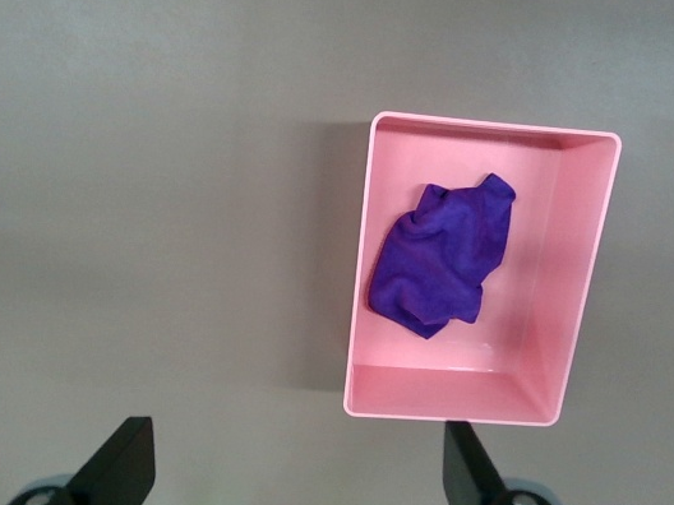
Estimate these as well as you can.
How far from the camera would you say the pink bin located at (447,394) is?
580 millimetres.
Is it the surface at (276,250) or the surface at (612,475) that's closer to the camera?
The surface at (276,250).
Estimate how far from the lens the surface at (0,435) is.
641 millimetres.
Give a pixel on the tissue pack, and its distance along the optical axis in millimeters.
No tissue pack in this image.
